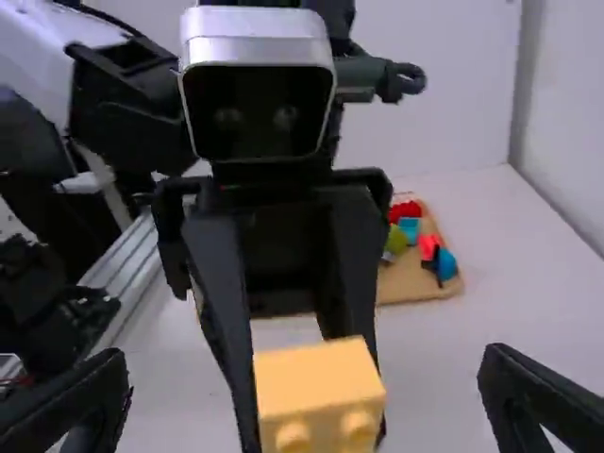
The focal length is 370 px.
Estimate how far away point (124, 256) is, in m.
0.676
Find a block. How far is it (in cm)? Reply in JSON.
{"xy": [320, 387], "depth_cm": 9.1}
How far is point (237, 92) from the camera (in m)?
0.097
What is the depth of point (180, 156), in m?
0.215
